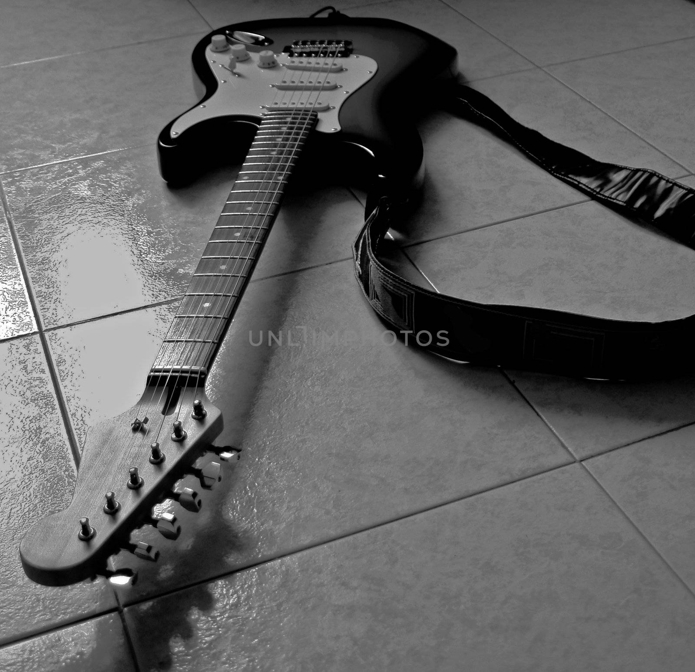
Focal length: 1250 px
[request] Can you estimate how far the electric guitar at (274, 135) is from the floor tile at (312, 424)? Tell me briefly.
[reply] About 354mm.
[request] distance between the guitar string at (245, 242) and the guitar bridge at (320, 48)? Tell me briefly.
[reply] Looks like 405mm.
[request] From this vantage point, how far off is the electric guitar? Answer in a sentence.
[reply] It's 1200mm away.
[request] which of the black guitar body at (362, 116) and the spot at (95, 339) does the camera see from farther away
Answer in a sentence.
[reply] The black guitar body at (362, 116) is the more distant one.
[request] From the camera's point of view, is the floor tile at (312, 424) or the guitar bridge farther away? Tell me briefly.
[reply] The guitar bridge, by depth.
